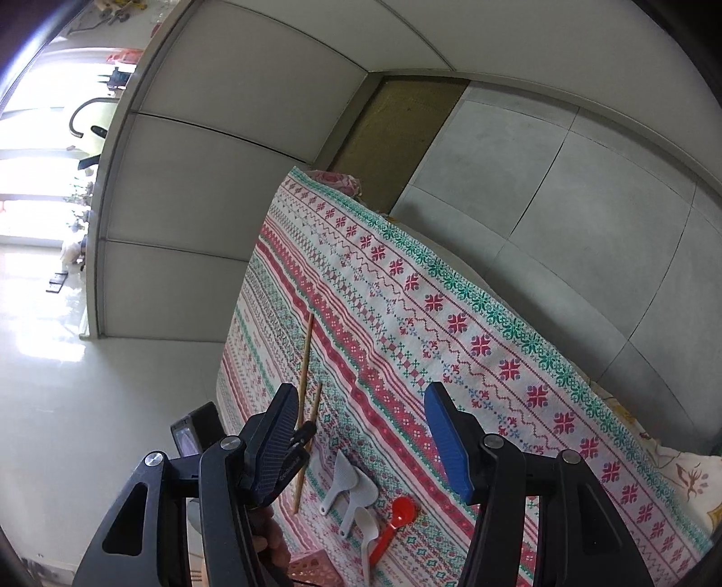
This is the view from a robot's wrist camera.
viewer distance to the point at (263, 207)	85.5 centimeters
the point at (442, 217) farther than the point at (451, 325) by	37.3 centimeters
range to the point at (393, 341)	25.3 centimeters
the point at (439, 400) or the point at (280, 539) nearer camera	the point at (439, 400)
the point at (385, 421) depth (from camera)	25.4 centimeters
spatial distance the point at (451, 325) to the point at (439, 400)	11.9 centimeters
